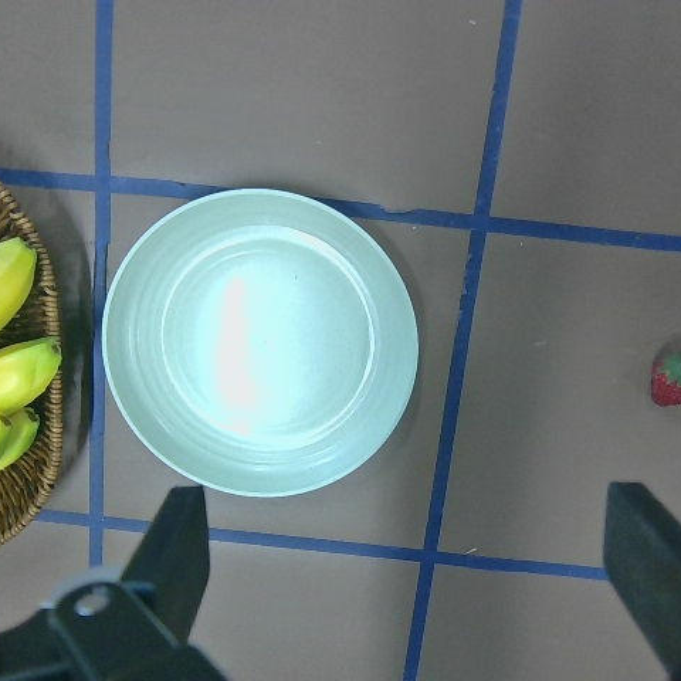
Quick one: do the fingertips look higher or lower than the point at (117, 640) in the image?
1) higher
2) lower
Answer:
1
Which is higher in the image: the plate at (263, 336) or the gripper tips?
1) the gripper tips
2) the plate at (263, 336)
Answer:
2
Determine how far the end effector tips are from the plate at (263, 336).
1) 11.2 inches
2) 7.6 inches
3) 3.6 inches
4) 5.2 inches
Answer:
1
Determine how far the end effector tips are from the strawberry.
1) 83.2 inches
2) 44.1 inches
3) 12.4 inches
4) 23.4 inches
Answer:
3
